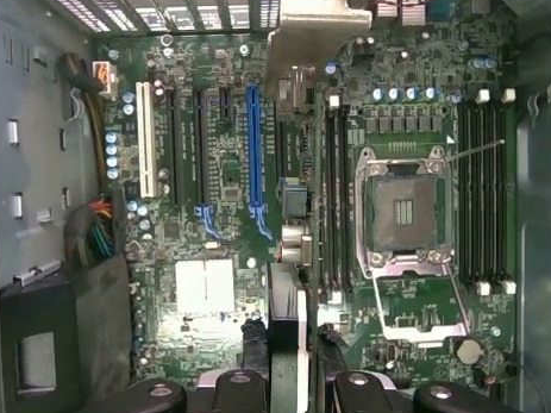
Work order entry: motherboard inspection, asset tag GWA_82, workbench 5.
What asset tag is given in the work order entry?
The asset tag is GWA_82.
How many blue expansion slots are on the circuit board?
One
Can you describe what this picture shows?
It is a view from above into an open computer case with a green motherboard, an open processor socket, expansion and memory slots, and dark gripper parts along the bottom edge.
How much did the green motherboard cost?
The photo can't tell that
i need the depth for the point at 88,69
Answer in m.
~0.345 m
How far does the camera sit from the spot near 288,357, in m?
~0.134 m
